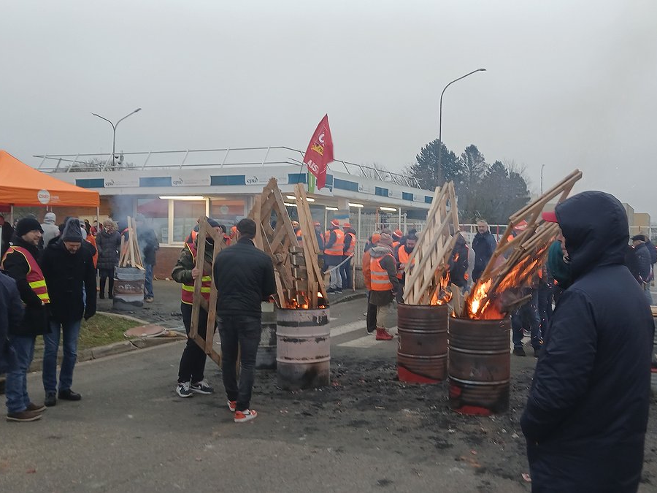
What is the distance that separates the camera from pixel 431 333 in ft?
25.9

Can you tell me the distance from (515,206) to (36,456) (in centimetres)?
3668

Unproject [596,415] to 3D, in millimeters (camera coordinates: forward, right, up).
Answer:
(2617, 1093, -692)

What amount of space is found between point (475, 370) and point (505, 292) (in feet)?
2.99

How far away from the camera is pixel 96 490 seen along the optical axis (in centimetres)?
485

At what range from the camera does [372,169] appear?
27.1m

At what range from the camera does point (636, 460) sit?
8.79ft

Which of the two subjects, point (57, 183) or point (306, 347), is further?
point (57, 183)

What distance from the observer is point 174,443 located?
591 cm

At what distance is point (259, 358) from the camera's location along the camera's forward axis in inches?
350

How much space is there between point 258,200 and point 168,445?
351cm

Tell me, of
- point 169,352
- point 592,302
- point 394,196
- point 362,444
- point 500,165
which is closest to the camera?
point 592,302

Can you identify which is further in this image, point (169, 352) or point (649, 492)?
point (169, 352)

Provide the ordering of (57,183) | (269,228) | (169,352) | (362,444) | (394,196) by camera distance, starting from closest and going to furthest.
(362,444)
(269,228)
(169,352)
(57,183)
(394,196)

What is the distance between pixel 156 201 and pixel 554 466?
21.0 meters

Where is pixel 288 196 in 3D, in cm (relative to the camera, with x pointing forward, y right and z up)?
(1916, -114, 144)

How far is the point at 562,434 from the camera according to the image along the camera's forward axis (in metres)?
2.68

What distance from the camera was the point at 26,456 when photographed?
563 cm

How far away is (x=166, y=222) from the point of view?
2204 centimetres

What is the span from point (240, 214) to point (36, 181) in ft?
28.0

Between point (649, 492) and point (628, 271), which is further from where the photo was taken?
point (649, 492)

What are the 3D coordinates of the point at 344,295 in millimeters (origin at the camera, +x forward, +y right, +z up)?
(17884, 434, -1333)

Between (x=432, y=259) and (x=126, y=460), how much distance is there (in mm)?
4358
